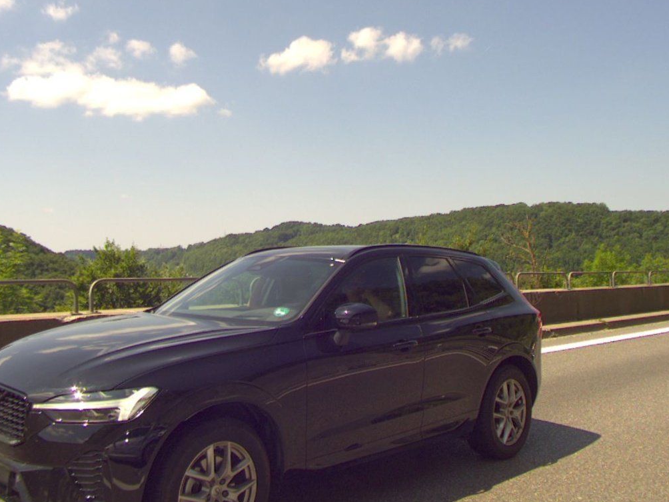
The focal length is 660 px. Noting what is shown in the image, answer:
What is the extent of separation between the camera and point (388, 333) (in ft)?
14.4

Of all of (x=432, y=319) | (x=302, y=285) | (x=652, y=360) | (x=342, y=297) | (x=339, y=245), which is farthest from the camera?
(x=652, y=360)

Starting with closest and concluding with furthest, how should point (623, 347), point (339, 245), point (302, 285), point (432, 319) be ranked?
point (432, 319)
point (339, 245)
point (302, 285)
point (623, 347)

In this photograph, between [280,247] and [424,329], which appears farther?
[280,247]

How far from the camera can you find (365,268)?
446 cm

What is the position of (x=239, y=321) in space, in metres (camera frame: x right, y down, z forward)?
(-0.56, 0.39, 3.81)

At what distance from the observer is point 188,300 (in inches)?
199

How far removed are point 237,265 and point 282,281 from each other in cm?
41

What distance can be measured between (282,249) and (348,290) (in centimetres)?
116

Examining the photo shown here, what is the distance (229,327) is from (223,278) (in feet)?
4.01

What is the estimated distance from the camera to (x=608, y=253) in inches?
1192

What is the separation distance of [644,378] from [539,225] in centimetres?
1728

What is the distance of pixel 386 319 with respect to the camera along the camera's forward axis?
13.6 ft

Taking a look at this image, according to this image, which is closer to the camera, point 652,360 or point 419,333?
point 419,333

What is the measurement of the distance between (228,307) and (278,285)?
117cm

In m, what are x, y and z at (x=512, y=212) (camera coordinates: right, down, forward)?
(6.37, -1.34, 25.06)

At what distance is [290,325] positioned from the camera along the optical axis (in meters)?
3.76

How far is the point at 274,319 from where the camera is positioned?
3.94 m

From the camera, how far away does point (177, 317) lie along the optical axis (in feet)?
13.6

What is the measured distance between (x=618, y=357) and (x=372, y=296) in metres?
7.33

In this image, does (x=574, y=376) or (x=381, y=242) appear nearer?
(x=381, y=242)

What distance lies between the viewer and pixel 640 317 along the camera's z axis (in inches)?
678

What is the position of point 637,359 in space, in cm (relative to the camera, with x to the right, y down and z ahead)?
(463, 161, 1089)
